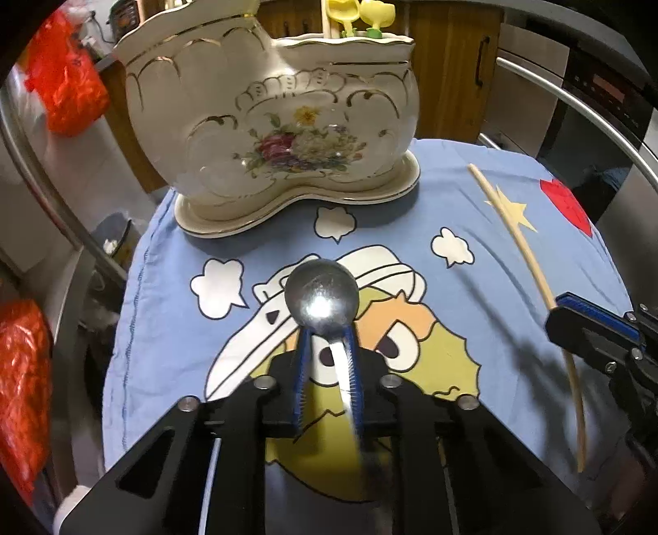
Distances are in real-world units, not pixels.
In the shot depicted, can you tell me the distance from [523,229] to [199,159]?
0.23m

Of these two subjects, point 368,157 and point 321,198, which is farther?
point 321,198

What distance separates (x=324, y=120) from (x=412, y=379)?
0.447ft

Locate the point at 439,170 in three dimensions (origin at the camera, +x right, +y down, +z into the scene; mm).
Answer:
(97, -89, 196)

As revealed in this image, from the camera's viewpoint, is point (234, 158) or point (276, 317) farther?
point (276, 317)

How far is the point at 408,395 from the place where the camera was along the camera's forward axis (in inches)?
2.83

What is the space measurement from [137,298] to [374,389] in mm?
161

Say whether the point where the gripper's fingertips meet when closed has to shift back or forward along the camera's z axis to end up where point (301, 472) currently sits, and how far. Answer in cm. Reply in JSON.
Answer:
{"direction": "back", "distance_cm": 4.0}

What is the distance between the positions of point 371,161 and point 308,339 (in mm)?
102

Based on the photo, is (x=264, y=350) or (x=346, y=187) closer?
(x=264, y=350)

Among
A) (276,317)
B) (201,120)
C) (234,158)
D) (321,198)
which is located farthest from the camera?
(321,198)

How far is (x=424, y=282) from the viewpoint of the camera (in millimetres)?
144

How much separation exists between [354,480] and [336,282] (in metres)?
0.10

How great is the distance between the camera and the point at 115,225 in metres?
0.58

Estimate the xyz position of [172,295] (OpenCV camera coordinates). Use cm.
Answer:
(-10.4, 1.6, 14.5)

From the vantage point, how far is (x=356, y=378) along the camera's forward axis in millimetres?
85

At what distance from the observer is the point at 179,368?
0.12 meters

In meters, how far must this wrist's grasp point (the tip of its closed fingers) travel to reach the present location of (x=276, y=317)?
0.03

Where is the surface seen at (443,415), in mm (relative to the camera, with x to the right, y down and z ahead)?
(36, 46, 66)

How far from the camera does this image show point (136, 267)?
15.0 cm

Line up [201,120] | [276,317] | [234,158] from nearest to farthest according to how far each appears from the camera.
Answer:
[201,120], [234,158], [276,317]

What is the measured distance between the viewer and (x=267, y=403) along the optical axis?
0.239 feet

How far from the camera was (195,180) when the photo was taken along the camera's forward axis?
0.12m

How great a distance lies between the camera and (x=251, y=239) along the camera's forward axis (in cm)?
16.8

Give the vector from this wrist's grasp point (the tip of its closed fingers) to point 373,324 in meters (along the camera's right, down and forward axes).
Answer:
(0.024, -0.007, 0.001)

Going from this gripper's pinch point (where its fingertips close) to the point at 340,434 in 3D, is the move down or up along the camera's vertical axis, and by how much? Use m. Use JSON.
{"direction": "down", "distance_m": 0.041}

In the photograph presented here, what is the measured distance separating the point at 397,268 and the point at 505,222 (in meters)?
0.07
